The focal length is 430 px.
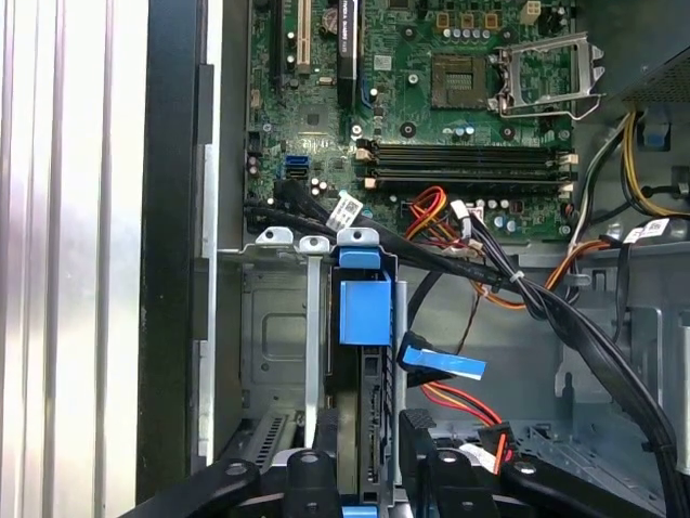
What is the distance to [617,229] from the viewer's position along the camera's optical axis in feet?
1.070

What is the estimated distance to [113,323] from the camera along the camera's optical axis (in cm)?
33.2

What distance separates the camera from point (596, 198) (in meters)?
0.329

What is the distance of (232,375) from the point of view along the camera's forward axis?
0.949 feet

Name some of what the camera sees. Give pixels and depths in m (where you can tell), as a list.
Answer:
- disk (364, 309): 0.176 m
- loose blue-tagged wire (442, 365)
- green motherboard (431, 128): 0.321 m

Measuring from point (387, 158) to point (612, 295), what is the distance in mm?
171

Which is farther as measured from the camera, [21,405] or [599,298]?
[21,405]

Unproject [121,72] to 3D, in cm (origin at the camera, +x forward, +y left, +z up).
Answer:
(33.8, 17.7, 14.8)

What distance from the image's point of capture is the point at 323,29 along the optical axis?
31.6cm

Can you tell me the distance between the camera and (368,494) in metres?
0.178

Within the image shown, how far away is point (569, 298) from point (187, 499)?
0.278 metres

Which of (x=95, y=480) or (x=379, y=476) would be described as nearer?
(x=379, y=476)

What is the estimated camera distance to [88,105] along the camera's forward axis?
13.25 inches

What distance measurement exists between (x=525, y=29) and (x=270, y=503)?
35.7 cm

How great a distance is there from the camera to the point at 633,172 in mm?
296

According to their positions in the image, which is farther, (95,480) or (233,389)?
(95,480)

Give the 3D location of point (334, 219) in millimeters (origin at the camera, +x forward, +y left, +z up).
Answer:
(247, 6, 23)

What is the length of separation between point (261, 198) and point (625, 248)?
0.238 metres
